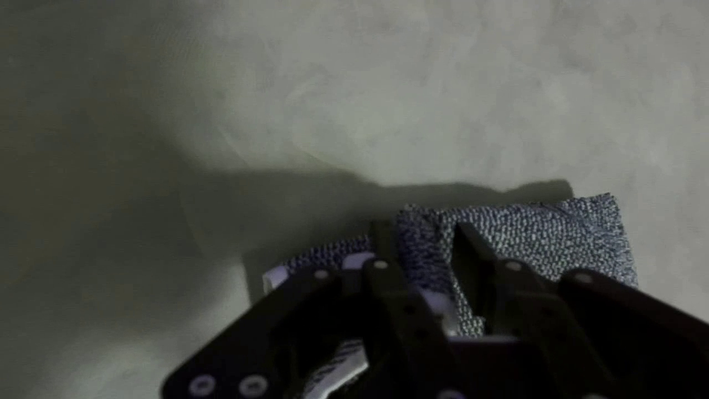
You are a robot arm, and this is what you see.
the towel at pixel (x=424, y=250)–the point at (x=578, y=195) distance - 5.7 in.
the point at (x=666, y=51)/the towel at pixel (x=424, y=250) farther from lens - The point at (x=666, y=51).
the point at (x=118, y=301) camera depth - 6.5 in.
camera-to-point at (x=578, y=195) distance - 10.5 in.
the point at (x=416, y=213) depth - 7.8 in.
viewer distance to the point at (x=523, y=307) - 3.9 in.
